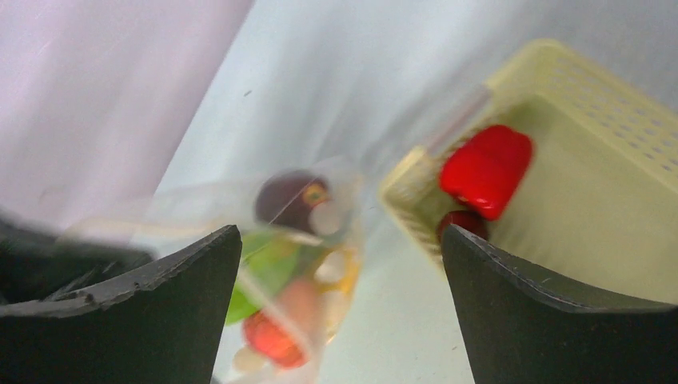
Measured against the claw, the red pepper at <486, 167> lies right.
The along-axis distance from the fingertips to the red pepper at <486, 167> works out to 13 cm.
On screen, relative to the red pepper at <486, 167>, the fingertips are lower.
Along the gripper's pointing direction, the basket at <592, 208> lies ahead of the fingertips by 11 cm.
